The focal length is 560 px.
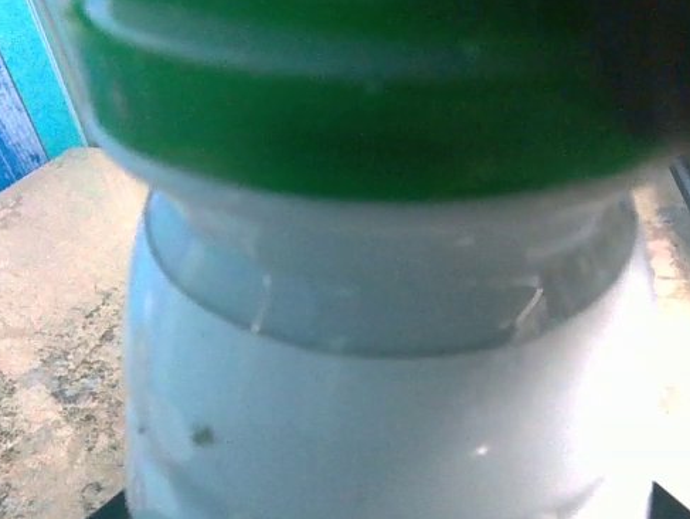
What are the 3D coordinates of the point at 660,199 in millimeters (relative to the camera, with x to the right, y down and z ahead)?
(279, -53, 465)

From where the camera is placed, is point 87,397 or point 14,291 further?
point 14,291

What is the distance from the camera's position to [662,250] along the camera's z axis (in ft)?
1.331

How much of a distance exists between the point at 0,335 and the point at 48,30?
44.6 cm

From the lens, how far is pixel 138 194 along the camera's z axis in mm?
594

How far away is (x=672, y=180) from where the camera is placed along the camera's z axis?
0.488 meters

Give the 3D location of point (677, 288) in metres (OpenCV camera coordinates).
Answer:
(0.232, 0.020, 0.367)

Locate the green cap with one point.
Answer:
(343, 63)

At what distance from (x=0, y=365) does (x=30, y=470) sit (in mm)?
107

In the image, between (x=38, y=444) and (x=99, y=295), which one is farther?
(x=99, y=295)

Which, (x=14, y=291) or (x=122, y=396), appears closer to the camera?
(x=122, y=396)

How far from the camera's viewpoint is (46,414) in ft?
1.144

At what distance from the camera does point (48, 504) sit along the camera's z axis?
29.6 cm

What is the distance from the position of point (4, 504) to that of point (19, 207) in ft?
1.273

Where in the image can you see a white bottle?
[386, 430]

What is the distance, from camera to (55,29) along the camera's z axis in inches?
27.38

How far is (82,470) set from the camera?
12.24 inches

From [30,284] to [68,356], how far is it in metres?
0.118

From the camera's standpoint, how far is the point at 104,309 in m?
0.431
